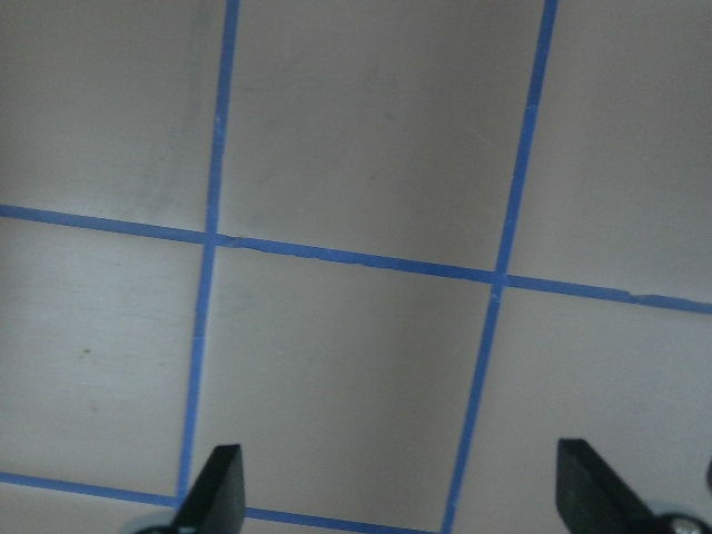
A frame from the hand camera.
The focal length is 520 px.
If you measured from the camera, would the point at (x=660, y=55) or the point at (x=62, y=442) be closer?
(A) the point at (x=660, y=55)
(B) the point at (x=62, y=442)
(A) the point at (x=660, y=55)
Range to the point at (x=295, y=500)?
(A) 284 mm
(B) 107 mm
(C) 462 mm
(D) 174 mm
(C) 462 mm
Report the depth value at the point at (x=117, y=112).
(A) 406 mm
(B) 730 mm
(A) 406 mm
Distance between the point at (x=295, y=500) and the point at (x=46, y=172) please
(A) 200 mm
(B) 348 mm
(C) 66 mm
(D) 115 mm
(B) 348 mm
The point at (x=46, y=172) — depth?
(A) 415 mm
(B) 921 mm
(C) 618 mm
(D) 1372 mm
(A) 415 mm
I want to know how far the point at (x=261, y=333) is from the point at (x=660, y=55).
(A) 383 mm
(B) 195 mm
(A) 383 mm
